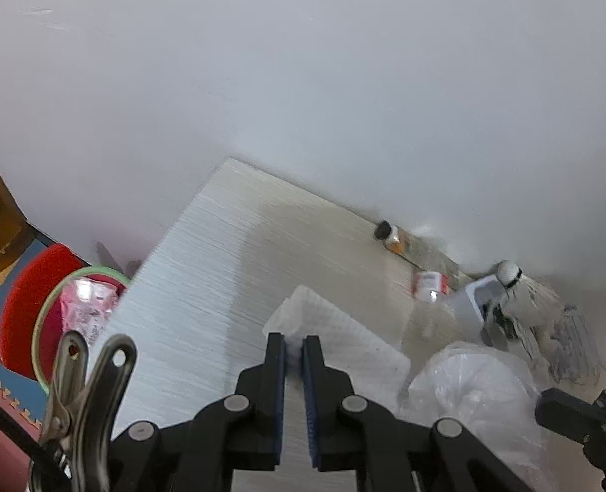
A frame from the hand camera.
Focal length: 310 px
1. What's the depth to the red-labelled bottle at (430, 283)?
Around 280 millimetres.
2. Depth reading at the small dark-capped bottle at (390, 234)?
Around 295 millimetres.
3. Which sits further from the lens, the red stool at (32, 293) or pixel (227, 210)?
The red stool at (32, 293).
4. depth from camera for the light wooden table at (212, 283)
Around 234 millimetres.
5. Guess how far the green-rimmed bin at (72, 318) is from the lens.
Around 443 millimetres.
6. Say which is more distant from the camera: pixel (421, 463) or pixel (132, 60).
Pixel (132, 60).
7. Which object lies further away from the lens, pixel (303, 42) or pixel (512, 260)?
Pixel (512, 260).
